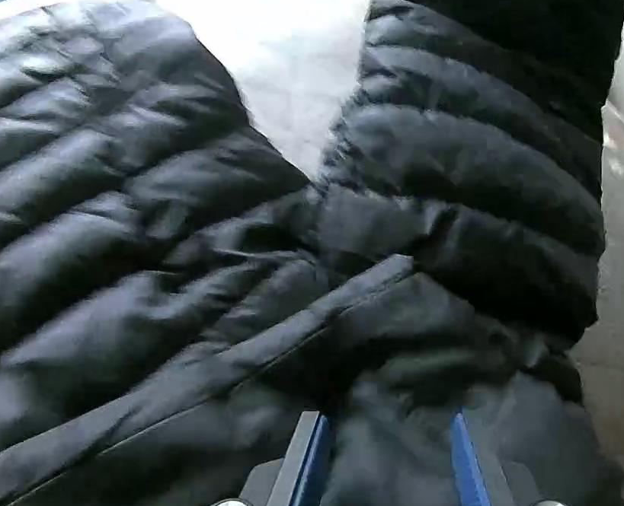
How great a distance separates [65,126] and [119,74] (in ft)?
0.137

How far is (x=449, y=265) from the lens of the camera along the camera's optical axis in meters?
0.177

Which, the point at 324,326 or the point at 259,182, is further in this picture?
the point at 259,182

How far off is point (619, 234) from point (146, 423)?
344mm

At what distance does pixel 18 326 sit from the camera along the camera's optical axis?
16.0cm

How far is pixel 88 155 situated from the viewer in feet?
0.667

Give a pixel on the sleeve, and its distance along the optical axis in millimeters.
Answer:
[489, 77], 196 millimeters

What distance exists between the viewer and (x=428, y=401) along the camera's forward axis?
14.7 centimetres

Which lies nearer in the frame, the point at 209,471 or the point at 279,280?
the point at 209,471

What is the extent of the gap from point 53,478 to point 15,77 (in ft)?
0.746

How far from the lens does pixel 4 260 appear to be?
6.81 inches

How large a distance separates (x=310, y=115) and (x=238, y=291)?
0.163 meters

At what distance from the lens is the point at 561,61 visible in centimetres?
19.8

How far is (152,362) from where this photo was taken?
0.162m

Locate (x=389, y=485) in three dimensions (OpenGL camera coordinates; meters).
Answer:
(0.021, -0.068, -0.124)

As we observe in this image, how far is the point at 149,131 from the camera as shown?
0.700ft

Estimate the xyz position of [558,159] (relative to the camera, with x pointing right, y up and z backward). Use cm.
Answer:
(11.1, 4.6, -18.9)

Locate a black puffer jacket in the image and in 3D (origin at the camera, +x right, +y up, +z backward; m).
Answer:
(9, 199), at (-0.144, 0.028, -0.186)

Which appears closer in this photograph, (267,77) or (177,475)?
(177,475)
